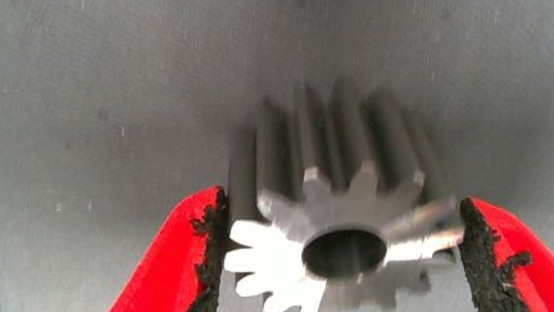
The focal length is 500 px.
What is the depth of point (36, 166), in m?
0.102
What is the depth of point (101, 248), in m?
0.118
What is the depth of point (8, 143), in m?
0.098
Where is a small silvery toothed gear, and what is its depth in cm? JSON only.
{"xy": [344, 212], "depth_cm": 7.7}
